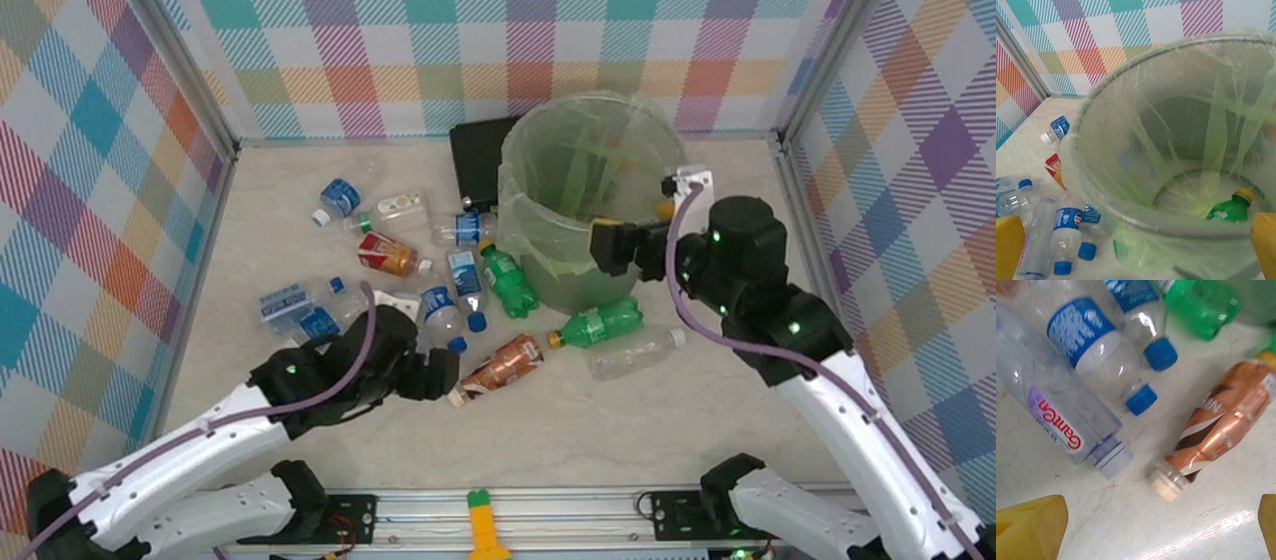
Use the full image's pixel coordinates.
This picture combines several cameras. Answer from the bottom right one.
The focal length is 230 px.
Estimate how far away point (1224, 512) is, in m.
0.25
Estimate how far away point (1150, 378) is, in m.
0.26
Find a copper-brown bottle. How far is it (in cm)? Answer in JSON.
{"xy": [1228, 426], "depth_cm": 21.0}
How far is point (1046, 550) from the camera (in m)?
0.08
